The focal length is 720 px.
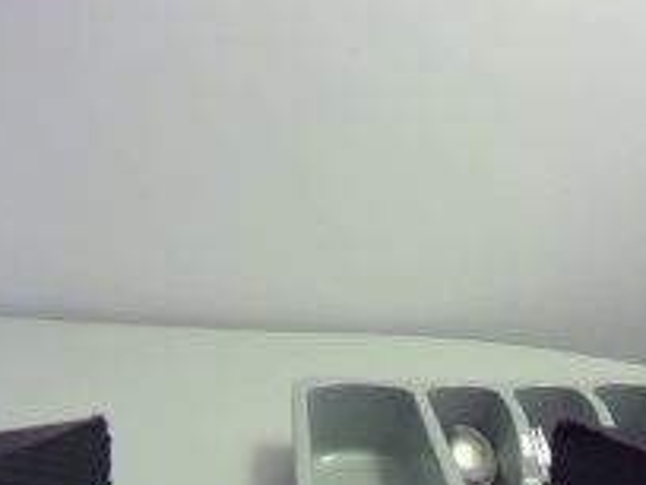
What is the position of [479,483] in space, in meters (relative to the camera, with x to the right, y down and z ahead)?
(0.104, 0.160, 0.452)

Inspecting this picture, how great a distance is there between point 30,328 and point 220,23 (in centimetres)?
39.5

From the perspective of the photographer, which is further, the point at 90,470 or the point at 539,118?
the point at 539,118

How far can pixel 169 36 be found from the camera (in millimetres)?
756

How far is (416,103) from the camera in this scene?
0.785 meters

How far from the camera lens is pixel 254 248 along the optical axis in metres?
0.806

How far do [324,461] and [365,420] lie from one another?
42 mm

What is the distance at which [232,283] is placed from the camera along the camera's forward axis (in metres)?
0.813

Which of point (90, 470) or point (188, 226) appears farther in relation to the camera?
point (188, 226)

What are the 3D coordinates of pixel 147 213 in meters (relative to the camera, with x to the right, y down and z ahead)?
(-0.197, -0.032, 0.793)

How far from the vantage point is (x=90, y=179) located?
781 mm

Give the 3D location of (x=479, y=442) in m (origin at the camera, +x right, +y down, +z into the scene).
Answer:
(0.110, 0.141, 0.488)

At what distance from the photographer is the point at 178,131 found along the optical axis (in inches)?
30.58

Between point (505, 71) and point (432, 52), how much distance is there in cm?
8.7

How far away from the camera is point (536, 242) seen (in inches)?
32.40

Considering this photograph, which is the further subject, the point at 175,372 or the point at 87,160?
the point at 87,160

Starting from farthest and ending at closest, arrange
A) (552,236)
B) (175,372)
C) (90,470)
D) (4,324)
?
(552,236), (4,324), (175,372), (90,470)

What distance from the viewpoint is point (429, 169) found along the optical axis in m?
0.800

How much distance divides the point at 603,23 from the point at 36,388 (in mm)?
723

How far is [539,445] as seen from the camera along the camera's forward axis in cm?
48.9

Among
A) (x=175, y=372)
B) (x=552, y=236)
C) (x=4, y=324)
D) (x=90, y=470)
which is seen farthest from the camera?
(x=552, y=236)

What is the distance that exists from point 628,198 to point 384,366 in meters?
0.372

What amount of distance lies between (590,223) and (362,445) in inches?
18.10
